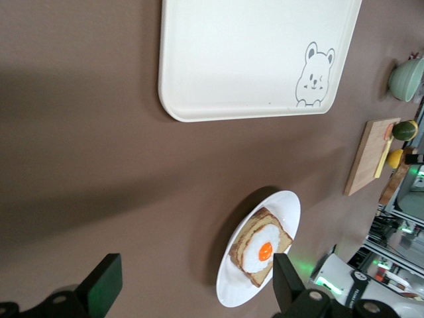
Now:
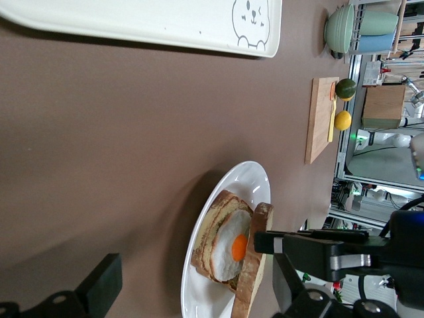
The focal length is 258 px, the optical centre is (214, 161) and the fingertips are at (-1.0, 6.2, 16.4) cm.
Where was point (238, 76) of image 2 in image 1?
[292, 128]
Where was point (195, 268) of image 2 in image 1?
[230, 257]
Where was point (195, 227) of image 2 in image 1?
[237, 230]
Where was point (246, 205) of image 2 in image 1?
[278, 222]
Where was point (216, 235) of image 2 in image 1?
[250, 238]
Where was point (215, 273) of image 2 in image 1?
[243, 265]
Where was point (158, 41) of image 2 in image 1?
[241, 116]
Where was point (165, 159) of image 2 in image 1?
[228, 184]
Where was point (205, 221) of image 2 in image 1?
[245, 227]
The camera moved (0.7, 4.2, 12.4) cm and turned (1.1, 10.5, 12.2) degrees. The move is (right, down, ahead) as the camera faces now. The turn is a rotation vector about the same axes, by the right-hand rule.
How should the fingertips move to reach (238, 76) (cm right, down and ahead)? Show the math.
In image 1: (292, 128)
Lens distortion: small
Corrected for the turn = (292, 128) rotated by (-1.1, -10.5, -12.2) degrees = (235, 124)
Parallax in y = 124 − 76 = 48 px
Pixels from centre = 124 − 161 = -37 px
Depth = (focal length × move down − pixels from centre × move ahead) ÷ parallax = (258 × 4.2 − (-37) × 12.4) ÷ 48 = (1083.6 − (-458.8)) ÷ 48 = 1542.4 ÷ 48 = 32.1 cm
Right of the camera = (x − centre x) × depth ÷ focal length = (238 − 214) × 32.1 ÷ 258 = 3.0 cm
Down from the camera = (y − centre y) × depth ÷ focal length = (76 − 161) × 32.1 ÷ 258 = -10.6 cm
Offset = (right, down, depth) − fingertips = (3.0, -10.6, 32.1) − (-1.0, 6.2, 16.4) = (4.0, -16.8, 15.7) cm
Would closing now pinch that exact spot? no
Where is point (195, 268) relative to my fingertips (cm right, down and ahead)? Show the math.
In image 1: (230, 257)
Lens distortion: small
Corrected for the turn = (230, 257) rotated by (-1.1, -10.5, -12.2) degrees = (204, 262)
Parallax in x = 204 − 195 = 9 px, too small to triangulate
Estimated depth ≈ 29.7 cm
Right of the camera = (x − centre x) × depth ÷ focal length = (195 − 214) × 29.7 ÷ 258 = -2.2 cm
Down from the camera = (y − centre y) × depth ÷ focal length = (268 − 161) × 29.7 ÷ 258 = 12.3 cm
Offset = (right, down, depth) − fingertips = (-2.2, 12.3, 29.7) − (-1.0, 6.2, 16.4) = (-1.2, 6.1, 13.3) cm
Would closing now pinch that exact spot? no
